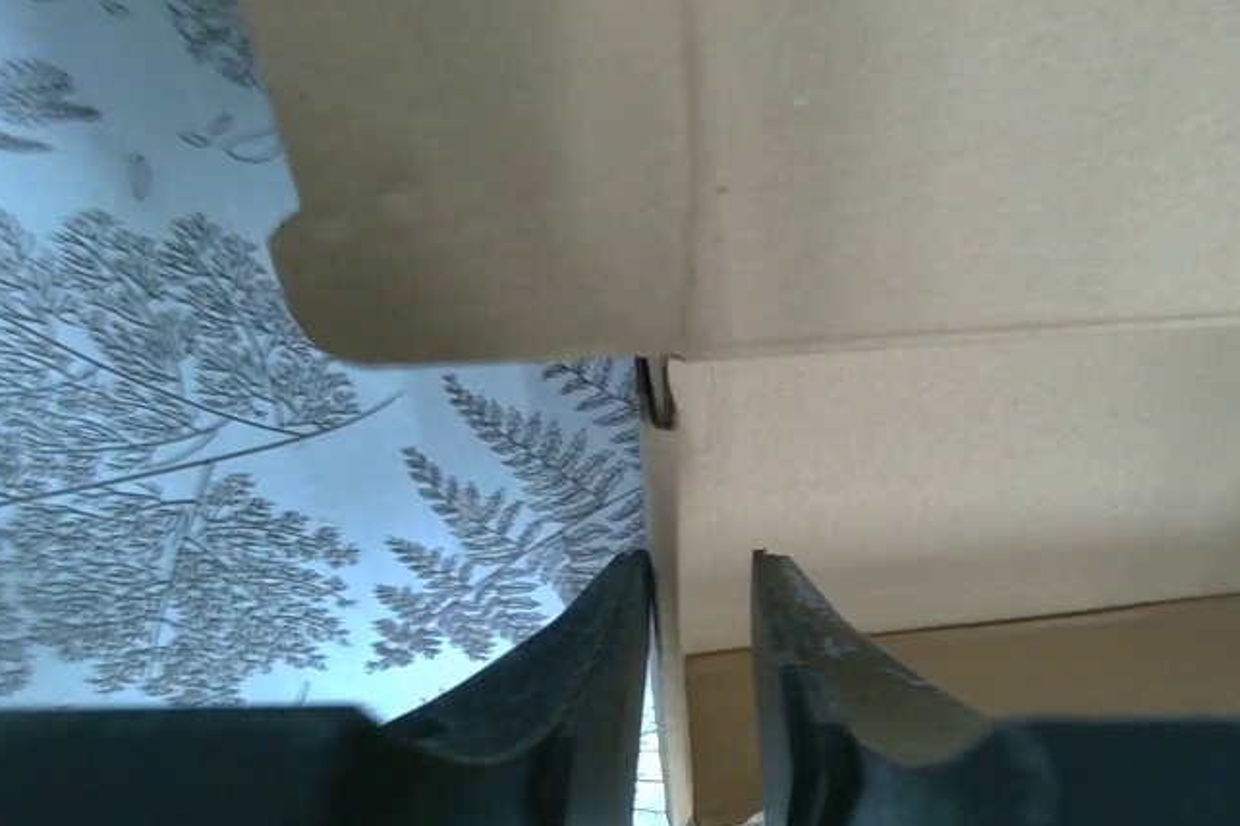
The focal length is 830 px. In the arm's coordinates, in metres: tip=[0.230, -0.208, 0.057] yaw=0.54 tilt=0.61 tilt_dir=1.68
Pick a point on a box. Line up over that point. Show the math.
Box: at (1026, 246)
Spot straight below the gripper: (662, 499)
Gap right in the image ~ 0.031 m
Gap up in the image ~ 0.058 m
Image right, in the arm's axes = (cos(yaw), sin(yaw)) = (cos(0.54), sin(0.54)) = (0.858, 0.514)
Image up, in the arm's axes = (-sin(yaw), cos(yaw)) = (-0.514, 0.858)
Move = gap right * image right + gap up * image up = 0.031 * (0.858, 0.514) + 0.058 * (-0.514, 0.858) = (-0.003, 0.066) m
Target = tip + move = (0.230, -0.208) + (-0.003, 0.066) = (0.227, -0.142) m
Length of the move = sqrt((-0.003)**2 + 0.066**2) = 0.066 m
Already lined up (within 0.02 m)? 0.066 >= 0.02, so no
